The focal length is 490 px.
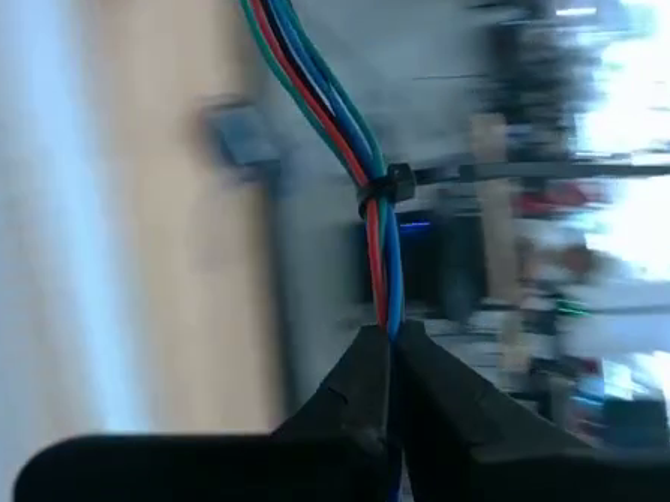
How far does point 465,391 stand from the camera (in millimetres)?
73

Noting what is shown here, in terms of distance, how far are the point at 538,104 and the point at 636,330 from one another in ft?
5.581

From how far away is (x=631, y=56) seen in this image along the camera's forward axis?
10.764 ft

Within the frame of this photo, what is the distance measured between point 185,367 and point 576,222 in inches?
133.86

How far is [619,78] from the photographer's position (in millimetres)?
3301

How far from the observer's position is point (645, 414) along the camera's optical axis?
2773 millimetres

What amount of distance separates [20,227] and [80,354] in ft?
0.303

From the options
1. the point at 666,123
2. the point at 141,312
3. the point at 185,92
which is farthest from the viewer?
the point at 666,123

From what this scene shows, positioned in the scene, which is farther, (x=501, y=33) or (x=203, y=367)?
(x=501, y=33)

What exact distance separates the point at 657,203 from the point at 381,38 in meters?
2.153

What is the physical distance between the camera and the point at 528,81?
350.9 cm

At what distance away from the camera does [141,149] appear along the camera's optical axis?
40.1 cm

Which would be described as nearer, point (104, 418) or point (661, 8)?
point (104, 418)

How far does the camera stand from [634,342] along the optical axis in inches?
125.48

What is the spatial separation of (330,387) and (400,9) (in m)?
3.692

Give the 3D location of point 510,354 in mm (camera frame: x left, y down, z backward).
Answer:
(-1027, 607, -2827)

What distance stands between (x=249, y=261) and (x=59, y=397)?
0.235 m

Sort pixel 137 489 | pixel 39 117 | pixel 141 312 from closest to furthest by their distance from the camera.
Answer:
pixel 137 489 < pixel 39 117 < pixel 141 312

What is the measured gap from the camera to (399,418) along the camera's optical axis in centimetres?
9.0

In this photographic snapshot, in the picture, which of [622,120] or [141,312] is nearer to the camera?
[141,312]

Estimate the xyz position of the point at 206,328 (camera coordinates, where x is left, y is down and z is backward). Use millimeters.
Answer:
(118, 71, -446)

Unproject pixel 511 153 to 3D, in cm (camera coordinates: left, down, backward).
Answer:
(-129.2, -71.1, -354.4)

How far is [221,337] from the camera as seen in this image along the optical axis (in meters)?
0.462
